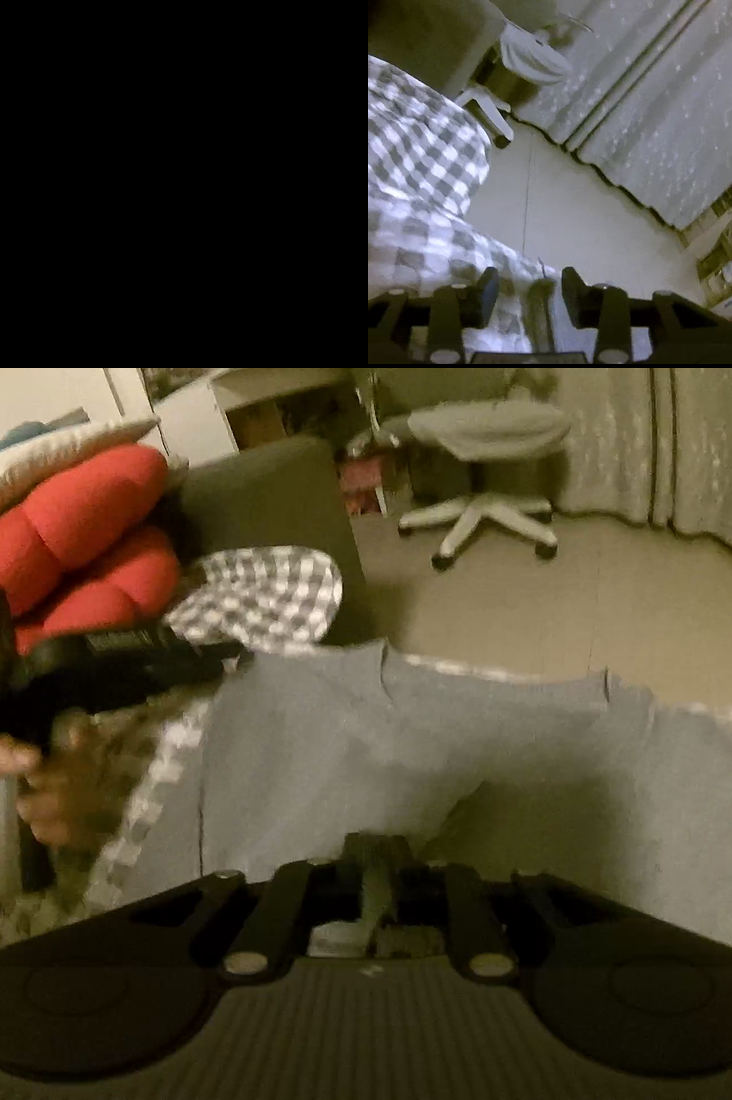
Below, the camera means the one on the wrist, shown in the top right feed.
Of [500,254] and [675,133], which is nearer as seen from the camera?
[500,254]

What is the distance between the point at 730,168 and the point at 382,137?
2239 mm

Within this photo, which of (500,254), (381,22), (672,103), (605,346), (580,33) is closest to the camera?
(605,346)

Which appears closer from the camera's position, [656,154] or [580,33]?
[580,33]

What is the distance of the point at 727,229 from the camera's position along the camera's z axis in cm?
199.6

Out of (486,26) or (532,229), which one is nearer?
(486,26)

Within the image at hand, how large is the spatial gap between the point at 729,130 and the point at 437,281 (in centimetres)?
209.6

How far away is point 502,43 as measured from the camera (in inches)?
35.25

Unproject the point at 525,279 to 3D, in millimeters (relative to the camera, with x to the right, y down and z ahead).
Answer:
(-19, 74, 212)

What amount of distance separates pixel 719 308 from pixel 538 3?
79.24 inches

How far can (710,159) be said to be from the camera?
1.821 metres

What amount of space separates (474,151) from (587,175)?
1479mm

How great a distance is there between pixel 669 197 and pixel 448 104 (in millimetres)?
1923

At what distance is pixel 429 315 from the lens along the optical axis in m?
0.086

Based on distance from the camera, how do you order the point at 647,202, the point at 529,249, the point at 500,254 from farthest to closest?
the point at 647,202 > the point at 529,249 > the point at 500,254

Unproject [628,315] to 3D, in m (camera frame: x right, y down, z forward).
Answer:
(0.026, 0.043, 0.084)

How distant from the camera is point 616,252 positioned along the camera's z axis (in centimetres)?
132.4

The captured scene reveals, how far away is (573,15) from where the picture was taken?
1386 mm

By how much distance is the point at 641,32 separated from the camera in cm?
142.0

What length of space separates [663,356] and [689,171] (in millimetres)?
2043

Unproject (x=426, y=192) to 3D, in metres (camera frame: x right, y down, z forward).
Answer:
(-0.127, 0.009, 0.279)

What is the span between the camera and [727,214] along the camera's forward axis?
6.392 feet

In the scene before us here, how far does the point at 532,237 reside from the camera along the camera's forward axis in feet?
3.267
